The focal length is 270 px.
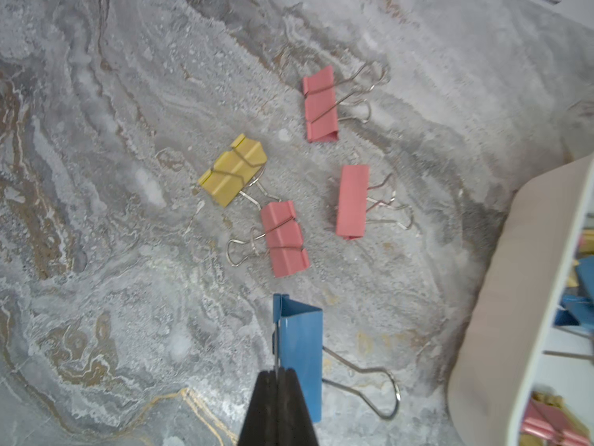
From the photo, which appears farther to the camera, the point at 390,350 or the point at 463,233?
the point at 463,233

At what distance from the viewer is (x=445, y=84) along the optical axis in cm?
25.2

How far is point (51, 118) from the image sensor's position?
0.188 metres

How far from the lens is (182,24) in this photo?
0.215 meters

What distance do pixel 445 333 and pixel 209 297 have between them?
18.9 cm

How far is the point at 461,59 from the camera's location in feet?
0.848

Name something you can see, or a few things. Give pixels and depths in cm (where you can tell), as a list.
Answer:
- blue clip (299, 346)
- desk (68, 191): 18.4 cm

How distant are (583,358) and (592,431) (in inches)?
2.08

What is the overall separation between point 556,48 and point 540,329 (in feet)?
0.864

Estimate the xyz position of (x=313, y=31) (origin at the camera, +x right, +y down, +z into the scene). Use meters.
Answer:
(0.013, -0.155, 0.236)

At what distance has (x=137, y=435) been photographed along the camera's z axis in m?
0.173

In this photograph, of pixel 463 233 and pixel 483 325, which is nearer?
pixel 483 325

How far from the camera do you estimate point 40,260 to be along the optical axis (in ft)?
0.574

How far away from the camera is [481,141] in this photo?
251 mm

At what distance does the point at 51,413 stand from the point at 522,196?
0.378 meters

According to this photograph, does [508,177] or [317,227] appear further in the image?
[508,177]

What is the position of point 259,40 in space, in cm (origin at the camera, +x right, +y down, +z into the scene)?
(-3.3, -14.3, 22.6)

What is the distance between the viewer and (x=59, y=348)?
0.170 metres
